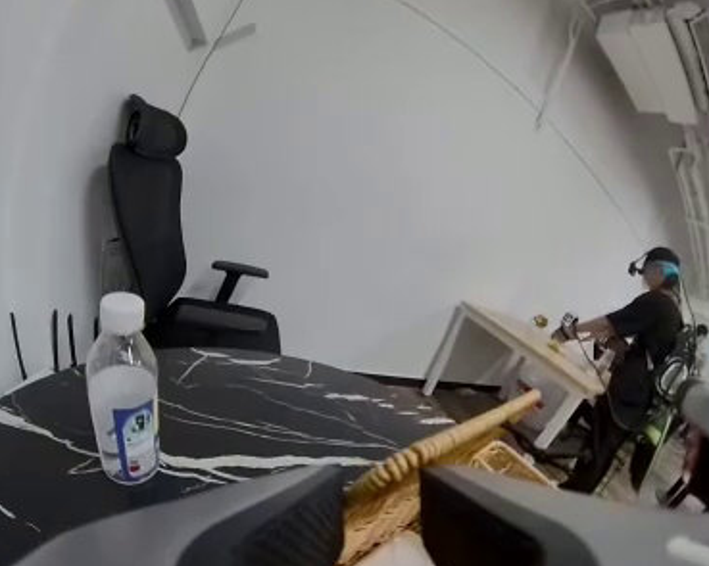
Question: So how far away from us is pixel (366, 350) in this picture? I need it in metres.
Answer: 1.72 meters

Question: Find the distance between pixel (168, 419) and the camera. I need it in metres.
Answer: 0.29 meters

Question: Pixel (381, 96) is how far from the camera? I need it in metres.
Answer: 1.29 meters

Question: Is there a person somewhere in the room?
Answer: Yes, on the right

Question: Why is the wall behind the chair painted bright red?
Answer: It isn't red; it's white.

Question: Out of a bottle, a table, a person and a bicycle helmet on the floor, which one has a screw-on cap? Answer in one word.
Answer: Bottle

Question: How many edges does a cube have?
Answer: A cube has twelve edges.

Question: Please identify which of pixel (473, 246) and the point seen at (158, 254) is nearest the camera.
Answer: the point seen at (158, 254)

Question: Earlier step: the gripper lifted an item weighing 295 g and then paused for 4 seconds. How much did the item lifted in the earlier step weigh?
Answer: 295 g

